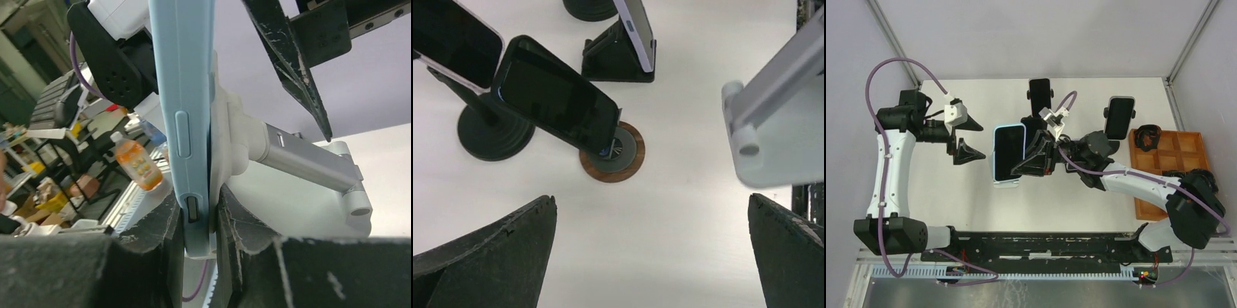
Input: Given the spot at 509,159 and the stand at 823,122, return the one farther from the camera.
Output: The spot at 509,159.
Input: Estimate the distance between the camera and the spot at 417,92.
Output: 55.0 cm.
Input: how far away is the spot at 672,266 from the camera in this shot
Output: 40.8 cm.
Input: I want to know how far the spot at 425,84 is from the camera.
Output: 55.4 cm.
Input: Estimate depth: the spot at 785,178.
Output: 14.2 cm.
